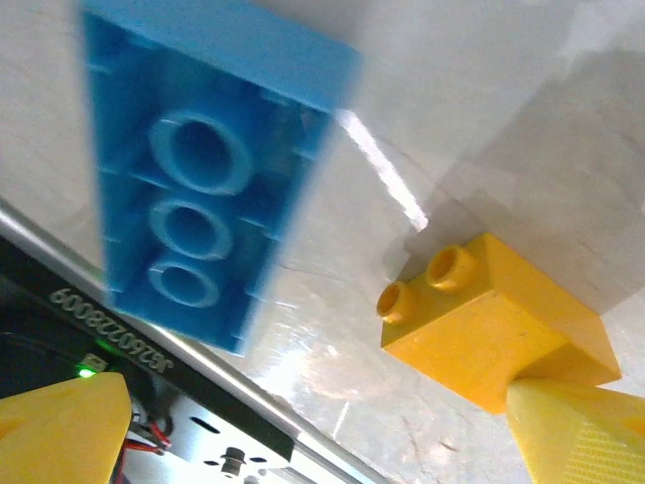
closer object to fingertips the blue lego located at 216,95 vs the yellow lego located at 482,322 = yellow lego
